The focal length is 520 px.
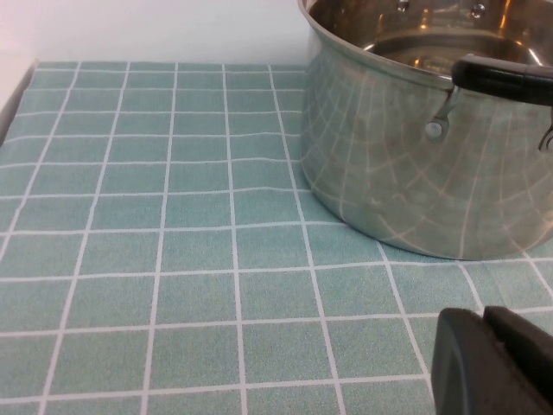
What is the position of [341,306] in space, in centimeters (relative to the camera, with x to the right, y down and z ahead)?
(4.2, 5.7, 32.0)

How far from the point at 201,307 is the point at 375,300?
10.7cm

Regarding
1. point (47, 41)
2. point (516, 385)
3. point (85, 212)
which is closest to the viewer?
point (516, 385)

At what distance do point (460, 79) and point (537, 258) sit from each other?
184 millimetres

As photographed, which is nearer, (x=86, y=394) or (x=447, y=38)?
(x=86, y=394)

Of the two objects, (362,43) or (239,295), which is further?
(362,43)

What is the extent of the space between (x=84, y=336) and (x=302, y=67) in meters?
0.40

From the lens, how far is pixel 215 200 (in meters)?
0.40

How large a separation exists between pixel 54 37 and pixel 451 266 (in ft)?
1.59

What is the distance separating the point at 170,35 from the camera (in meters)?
0.58

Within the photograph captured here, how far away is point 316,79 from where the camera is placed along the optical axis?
34.0 centimetres

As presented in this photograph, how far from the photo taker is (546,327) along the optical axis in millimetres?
315

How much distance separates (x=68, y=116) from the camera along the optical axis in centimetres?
48.7

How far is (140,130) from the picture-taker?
470 millimetres

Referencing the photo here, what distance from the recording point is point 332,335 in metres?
0.30

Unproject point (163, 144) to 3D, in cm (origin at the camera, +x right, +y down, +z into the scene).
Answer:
(-9.6, -6.0, 45.4)

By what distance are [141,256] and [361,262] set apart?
5.79 inches

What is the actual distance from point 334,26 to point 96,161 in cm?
22.1

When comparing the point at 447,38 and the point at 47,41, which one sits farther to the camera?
the point at 47,41

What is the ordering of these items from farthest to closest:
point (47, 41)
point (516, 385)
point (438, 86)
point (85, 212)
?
1. point (47, 41)
2. point (85, 212)
3. point (438, 86)
4. point (516, 385)

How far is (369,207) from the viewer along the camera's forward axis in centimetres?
34.8

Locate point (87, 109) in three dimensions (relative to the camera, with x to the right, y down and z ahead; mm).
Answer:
(-176, -99, 498)

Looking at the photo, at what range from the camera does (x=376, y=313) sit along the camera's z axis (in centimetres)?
31.7
